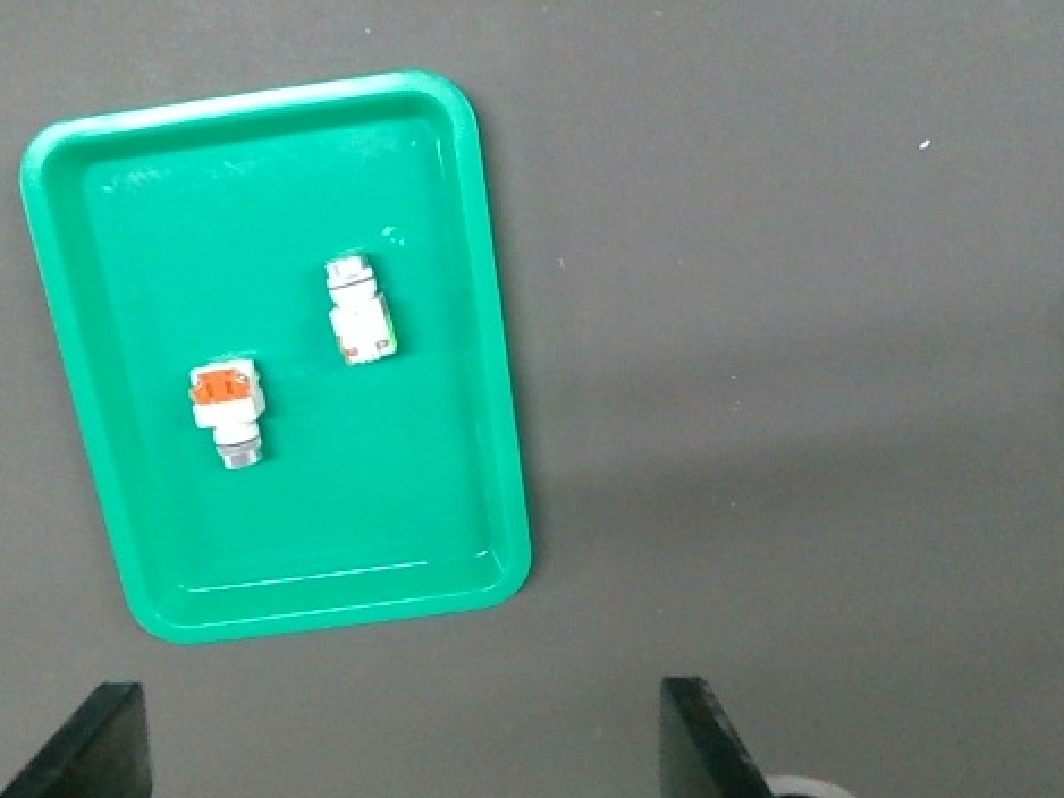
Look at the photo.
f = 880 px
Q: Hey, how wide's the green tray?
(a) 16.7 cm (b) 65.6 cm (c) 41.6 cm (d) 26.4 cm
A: d
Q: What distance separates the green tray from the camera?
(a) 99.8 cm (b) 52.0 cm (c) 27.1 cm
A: b
